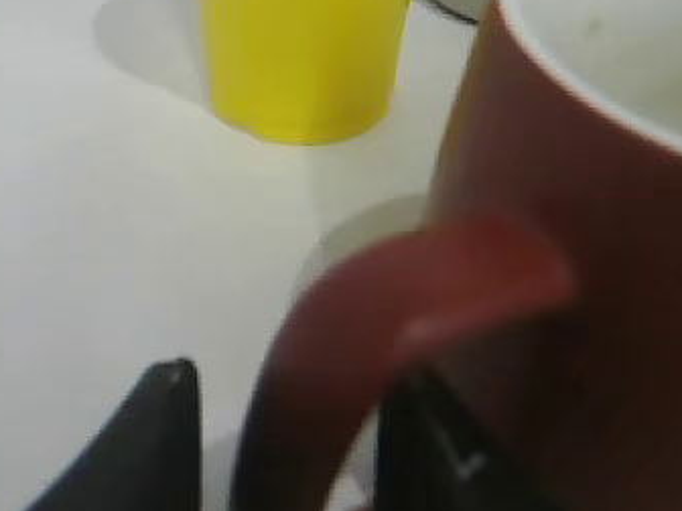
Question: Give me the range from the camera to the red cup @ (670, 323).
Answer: 0.106 m

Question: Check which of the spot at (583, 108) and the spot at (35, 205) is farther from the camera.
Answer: The spot at (35, 205)

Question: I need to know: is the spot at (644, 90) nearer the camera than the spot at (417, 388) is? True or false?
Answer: False

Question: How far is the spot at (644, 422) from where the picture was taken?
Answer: 0.114 m

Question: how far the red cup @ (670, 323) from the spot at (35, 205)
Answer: 0.153 m

